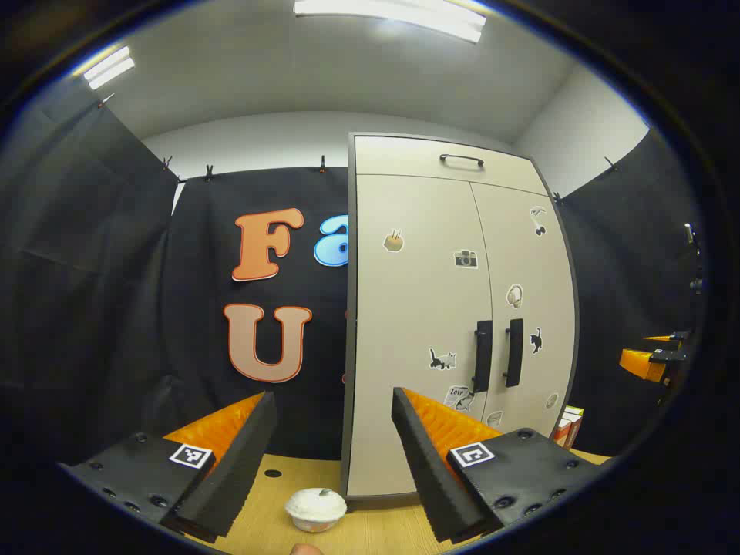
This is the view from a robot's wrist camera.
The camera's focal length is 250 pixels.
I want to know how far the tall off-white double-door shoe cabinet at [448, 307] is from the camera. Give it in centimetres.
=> around 44.1 cm
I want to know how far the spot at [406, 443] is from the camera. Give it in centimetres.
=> around 10.1 cm
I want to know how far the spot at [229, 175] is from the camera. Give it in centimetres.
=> around 97.0 cm
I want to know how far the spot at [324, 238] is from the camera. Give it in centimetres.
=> around 93.3 cm
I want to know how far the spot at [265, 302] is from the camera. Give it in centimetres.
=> around 84.3 cm
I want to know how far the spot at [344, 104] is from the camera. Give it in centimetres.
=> around 186.8 cm
